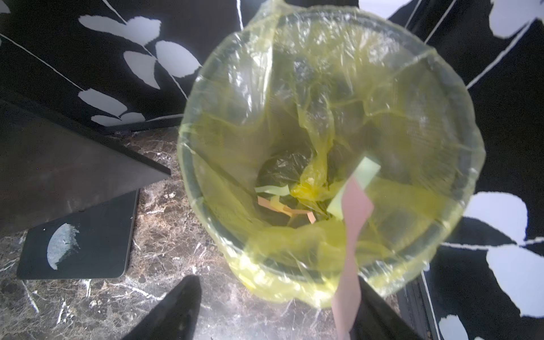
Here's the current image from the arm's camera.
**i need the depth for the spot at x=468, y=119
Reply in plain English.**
Estimated at 6.0 in.

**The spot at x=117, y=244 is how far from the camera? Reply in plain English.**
About 16.4 in from the camera.

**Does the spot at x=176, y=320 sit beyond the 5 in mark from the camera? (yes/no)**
no

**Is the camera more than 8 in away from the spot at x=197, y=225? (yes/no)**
yes

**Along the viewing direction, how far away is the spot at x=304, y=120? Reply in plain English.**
Around 10.6 in.

